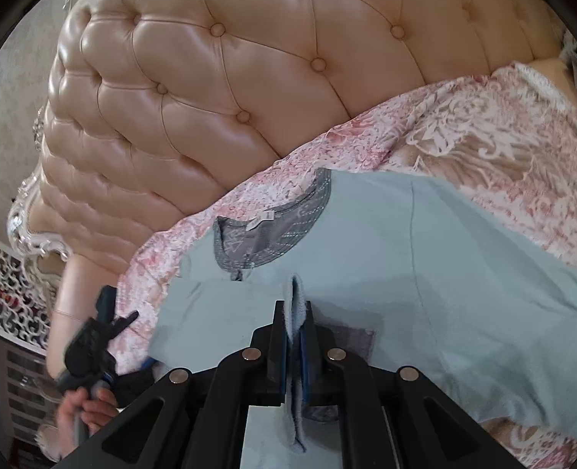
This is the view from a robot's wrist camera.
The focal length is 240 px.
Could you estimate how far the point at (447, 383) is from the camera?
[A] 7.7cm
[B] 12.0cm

A

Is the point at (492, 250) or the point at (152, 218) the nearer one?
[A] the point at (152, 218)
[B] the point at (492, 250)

B

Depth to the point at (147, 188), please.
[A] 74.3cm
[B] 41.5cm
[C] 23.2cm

B

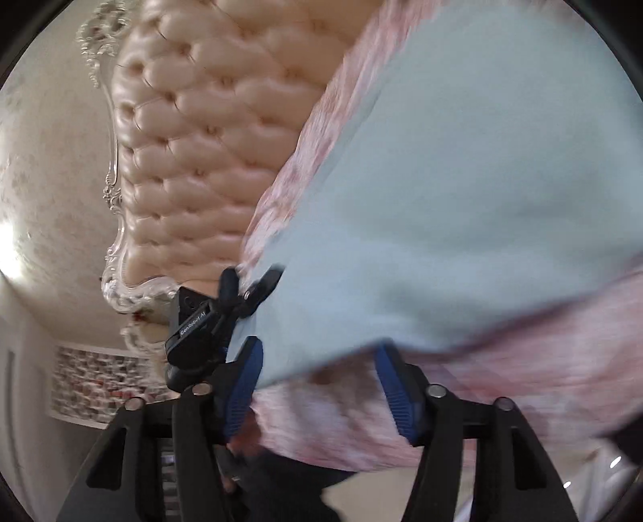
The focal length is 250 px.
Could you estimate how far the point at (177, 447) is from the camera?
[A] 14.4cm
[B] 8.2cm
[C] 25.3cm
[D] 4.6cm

D

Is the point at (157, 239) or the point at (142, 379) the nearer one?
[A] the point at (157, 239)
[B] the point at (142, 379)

A

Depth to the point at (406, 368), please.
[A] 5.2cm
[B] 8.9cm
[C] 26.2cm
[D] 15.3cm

B

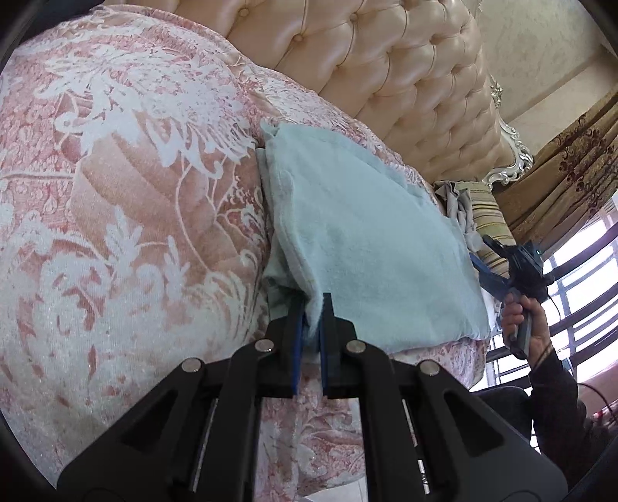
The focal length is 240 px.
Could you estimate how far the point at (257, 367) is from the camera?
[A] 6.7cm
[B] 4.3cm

A

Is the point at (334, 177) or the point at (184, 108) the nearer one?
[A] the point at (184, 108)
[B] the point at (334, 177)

A

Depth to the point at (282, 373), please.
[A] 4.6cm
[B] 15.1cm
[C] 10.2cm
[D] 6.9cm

D

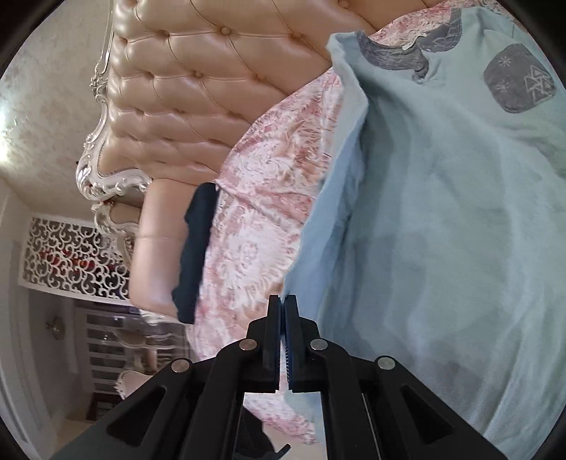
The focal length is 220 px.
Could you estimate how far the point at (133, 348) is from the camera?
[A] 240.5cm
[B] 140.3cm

A

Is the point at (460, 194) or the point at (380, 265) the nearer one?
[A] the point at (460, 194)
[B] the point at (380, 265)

A

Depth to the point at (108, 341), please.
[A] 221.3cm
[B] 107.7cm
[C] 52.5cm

A

